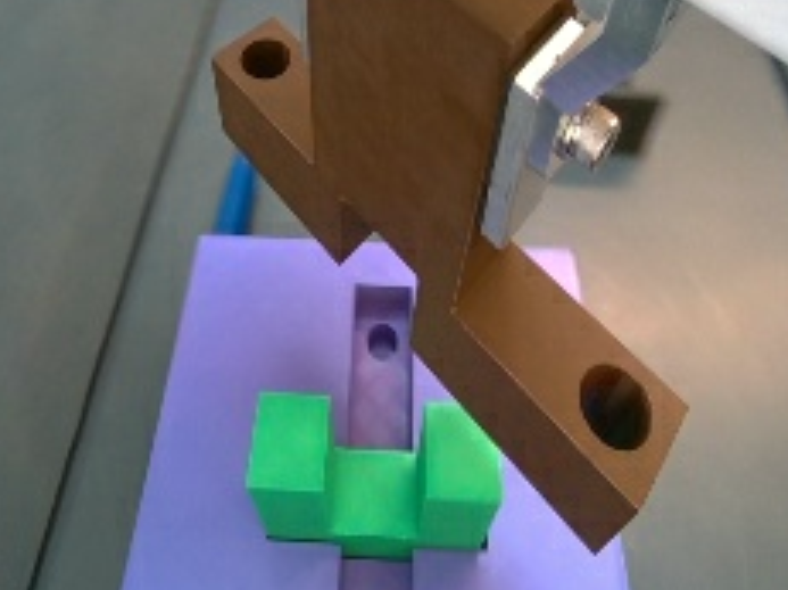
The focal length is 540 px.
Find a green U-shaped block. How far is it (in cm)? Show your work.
Location: (301, 485)
Edge pixels: (250, 470), (499, 486)
Size in pixels = √((499 − 250)² + (486 − 470)²) = 250 px
Real size ≈ 9.7 cm
Distance from the camera = focal length × real size / size in pixels = 540 × 9.7 / 250 = 21.0 cm
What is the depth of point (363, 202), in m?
0.173
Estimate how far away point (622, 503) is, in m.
0.139
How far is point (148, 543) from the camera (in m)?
0.247
